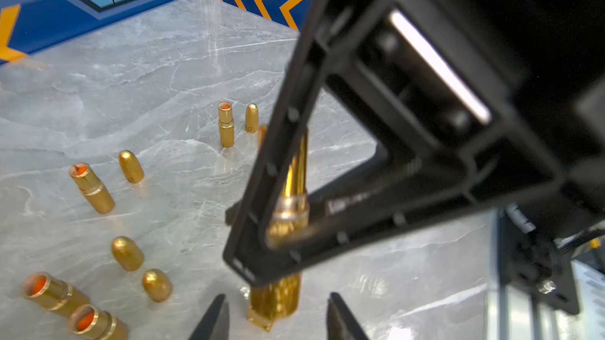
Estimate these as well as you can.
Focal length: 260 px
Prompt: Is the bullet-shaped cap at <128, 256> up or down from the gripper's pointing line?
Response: Down

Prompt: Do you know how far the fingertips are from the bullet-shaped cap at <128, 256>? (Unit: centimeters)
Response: Roughly 18.6 centimeters

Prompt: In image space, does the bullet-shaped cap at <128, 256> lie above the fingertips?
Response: Yes

